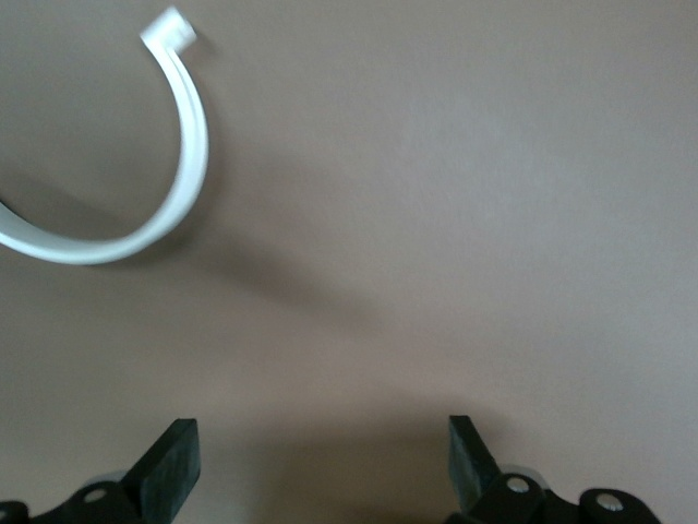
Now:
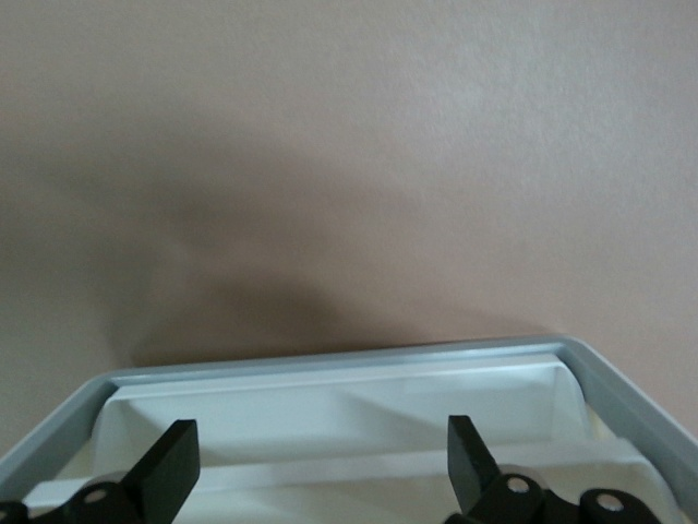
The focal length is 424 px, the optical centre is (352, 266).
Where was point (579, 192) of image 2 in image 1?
[555, 471]
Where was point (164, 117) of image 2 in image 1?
[310, 431]
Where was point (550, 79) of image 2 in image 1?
[542, 417]
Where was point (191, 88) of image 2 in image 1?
[330, 417]
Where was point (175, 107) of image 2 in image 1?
[318, 426]
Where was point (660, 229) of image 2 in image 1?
hidden
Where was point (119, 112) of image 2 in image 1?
[281, 428]
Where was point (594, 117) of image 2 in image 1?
[566, 435]
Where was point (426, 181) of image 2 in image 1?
hidden
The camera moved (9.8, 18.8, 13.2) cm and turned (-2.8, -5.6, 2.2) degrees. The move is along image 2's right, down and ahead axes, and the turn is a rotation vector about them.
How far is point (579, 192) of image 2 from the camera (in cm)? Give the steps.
Same point in image 1: (555, 471)
Lens distortion: small
With the camera's turn undone = (555, 471) rotated by (2.8, 5.6, -2.2) degrees = (611, 447)
Disparity in y = 447 - 192 = 255 px
Pixels from centre = 447 - 266 = 181 px
Depth = (focal length * move down - pixels from centre * move ahead) / disparity = (424 * 18.8 - 181 * 13.2) / 255 = (7971.2 - 2389.2) / 255 = 5582 / 255 = 21.9 cm
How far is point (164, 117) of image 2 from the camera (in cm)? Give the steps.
Same point in image 1: (310, 431)
Lens distortion: small
With the camera's turn undone = (310, 431) rotated by (2.8, 5.6, -2.2) degrees = (358, 408)
Disparity in y = 408 - 117 = 291 px
Pixels from centre = 408 - 266 = 142 px
Depth = (focal length * move down - pixels from centre * move ahead) / disparity = (424 * 18.8 - 142 * 13.2) / 291 = (7971.2 - 1874.4) / 291 = 6096.8 / 291 = 21.0 cm
